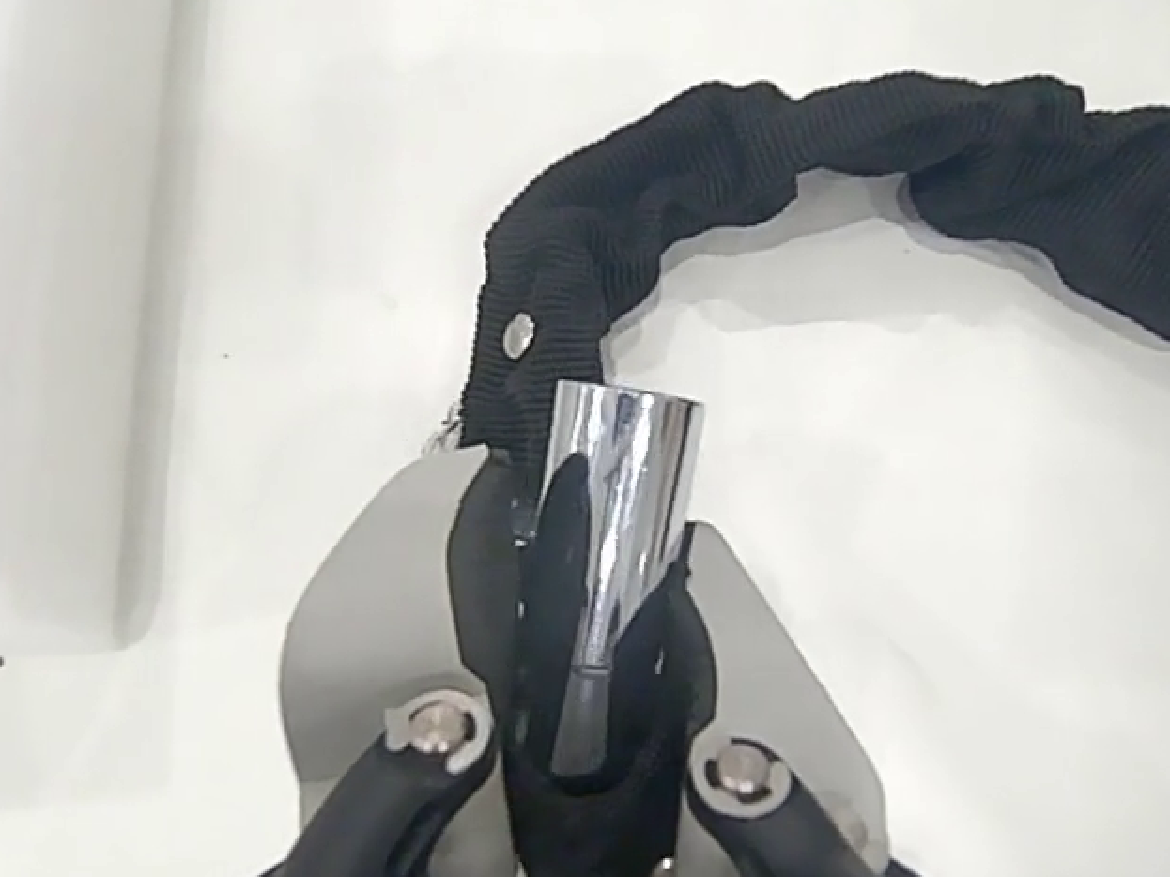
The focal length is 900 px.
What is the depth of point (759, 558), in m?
0.145
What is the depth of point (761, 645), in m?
0.103
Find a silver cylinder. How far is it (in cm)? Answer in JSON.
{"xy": [611, 528], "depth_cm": 10.7}
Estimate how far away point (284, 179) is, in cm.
16.5
